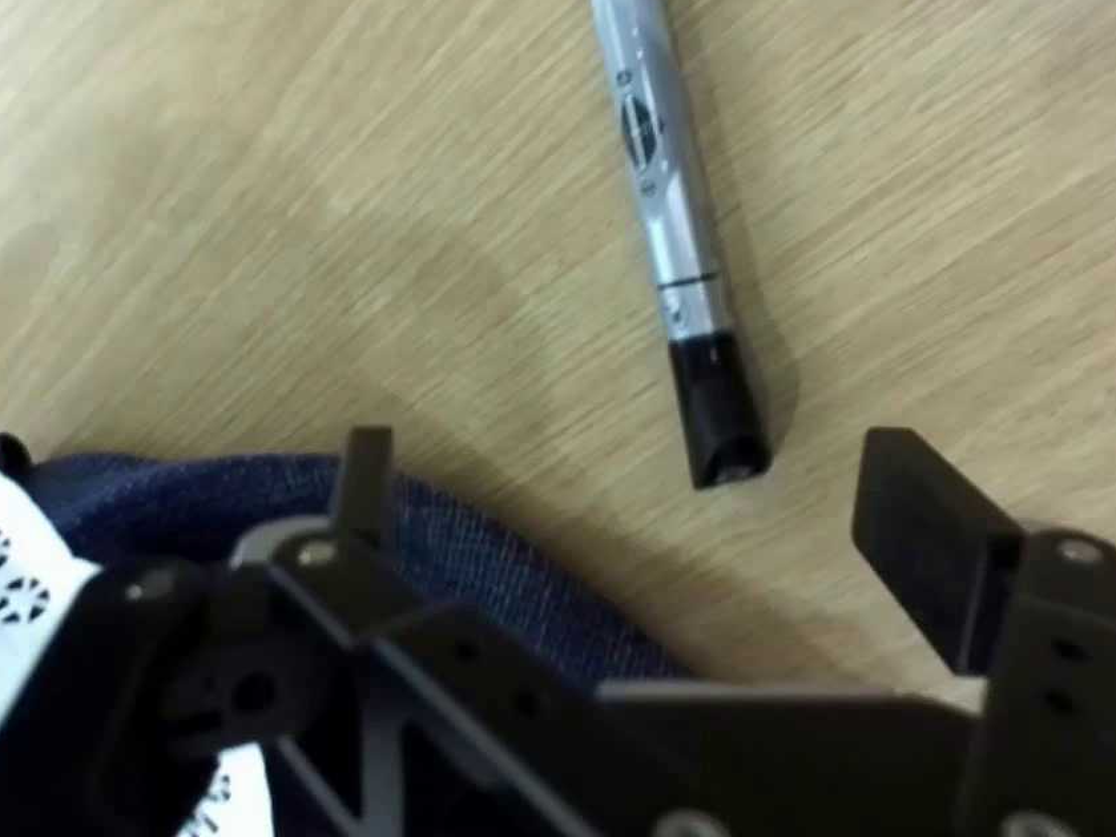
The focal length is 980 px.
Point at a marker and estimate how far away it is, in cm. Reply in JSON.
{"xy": [643, 76], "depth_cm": 21.9}
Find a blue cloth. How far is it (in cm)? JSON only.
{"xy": [129, 506], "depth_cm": 25.2}
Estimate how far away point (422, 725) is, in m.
0.090
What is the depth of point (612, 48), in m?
0.222
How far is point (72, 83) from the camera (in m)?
0.299
